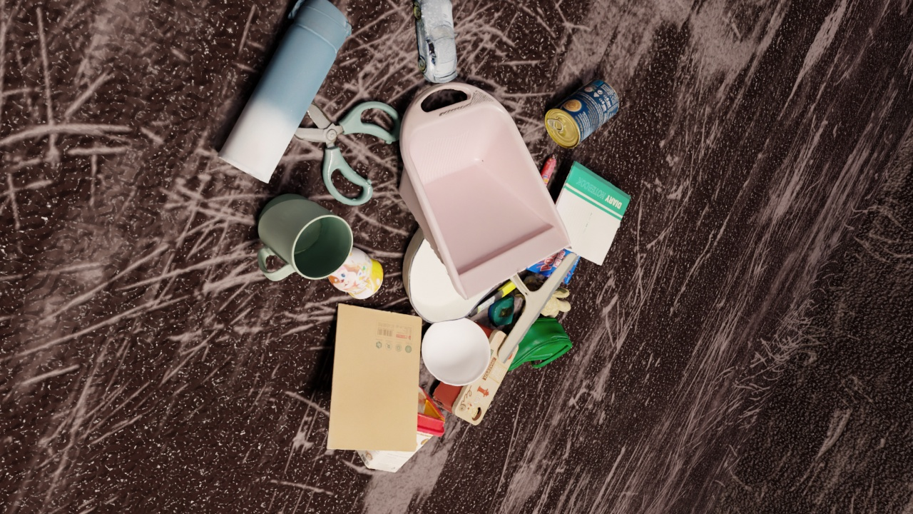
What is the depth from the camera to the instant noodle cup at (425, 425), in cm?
107.5
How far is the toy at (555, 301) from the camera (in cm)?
126.7
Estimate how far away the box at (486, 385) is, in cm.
118.9
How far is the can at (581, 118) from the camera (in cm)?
111.8
